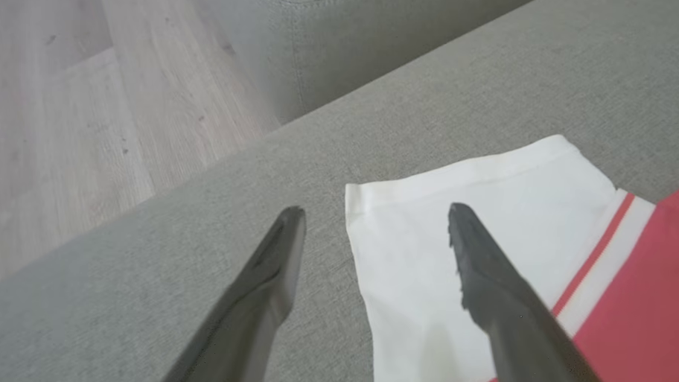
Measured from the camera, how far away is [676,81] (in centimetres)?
20.2

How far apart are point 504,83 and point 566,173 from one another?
0.268 feet

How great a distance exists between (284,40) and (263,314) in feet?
1.222

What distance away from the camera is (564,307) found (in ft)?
0.508

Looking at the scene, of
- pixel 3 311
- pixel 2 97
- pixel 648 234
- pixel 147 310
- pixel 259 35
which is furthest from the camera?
pixel 2 97

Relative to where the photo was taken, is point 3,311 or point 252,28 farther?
point 252,28

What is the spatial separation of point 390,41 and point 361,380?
35.2 cm

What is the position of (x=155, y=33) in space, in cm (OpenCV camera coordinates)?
(-44.6, -38.4, 91.3)

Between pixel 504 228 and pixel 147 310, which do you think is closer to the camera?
pixel 504 228

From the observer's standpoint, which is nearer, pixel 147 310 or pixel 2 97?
pixel 147 310

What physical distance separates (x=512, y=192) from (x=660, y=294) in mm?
80

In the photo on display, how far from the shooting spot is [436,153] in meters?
0.217

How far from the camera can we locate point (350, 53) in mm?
400

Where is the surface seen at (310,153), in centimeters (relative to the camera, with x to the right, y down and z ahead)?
(-1.9, -2.5, 24.4)

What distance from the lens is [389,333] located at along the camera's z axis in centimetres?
17.2

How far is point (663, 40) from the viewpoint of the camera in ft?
0.723

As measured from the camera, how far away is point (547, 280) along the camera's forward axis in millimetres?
162

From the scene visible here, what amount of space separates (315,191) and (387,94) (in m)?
0.093

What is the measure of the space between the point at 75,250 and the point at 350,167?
7.64 inches

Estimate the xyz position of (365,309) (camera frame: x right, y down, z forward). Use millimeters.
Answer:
(13, 59, 180)

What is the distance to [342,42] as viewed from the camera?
0.390 metres

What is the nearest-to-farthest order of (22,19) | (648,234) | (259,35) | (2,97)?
(648,234)
(259,35)
(2,97)
(22,19)

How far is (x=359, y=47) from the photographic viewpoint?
397 mm
